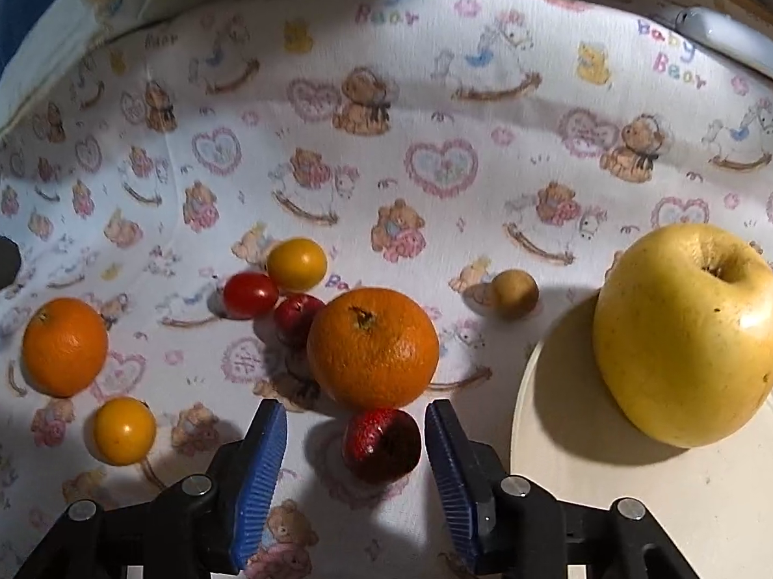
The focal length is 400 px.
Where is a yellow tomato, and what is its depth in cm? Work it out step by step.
Position in the image: (296, 263)
Edge pixels: (273, 281), (322, 247)
Span in the image = √((322 − 273)² + (281 − 247)²) = 60 px
Real span ≈ 2.9 cm
Distance from the camera = focal length × real span / span in the image = 400 × 2.9 / 60 = 19.3 cm
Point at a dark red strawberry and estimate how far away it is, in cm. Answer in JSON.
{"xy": [380, 445], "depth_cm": 12.4}
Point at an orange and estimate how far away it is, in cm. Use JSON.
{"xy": [372, 347], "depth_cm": 13.6}
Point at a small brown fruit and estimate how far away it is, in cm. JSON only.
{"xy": [513, 292], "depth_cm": 17.2}
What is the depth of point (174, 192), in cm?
24.5
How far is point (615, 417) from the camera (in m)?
0.13
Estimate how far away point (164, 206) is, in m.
0.25
